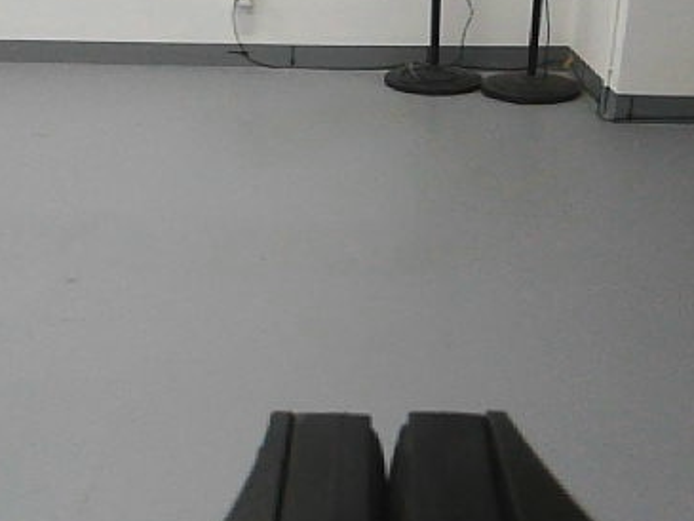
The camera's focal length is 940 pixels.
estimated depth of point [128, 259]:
235 centimeters
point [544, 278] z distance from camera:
225 centimeters
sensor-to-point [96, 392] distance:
181 centimeters
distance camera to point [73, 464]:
162 centimeters
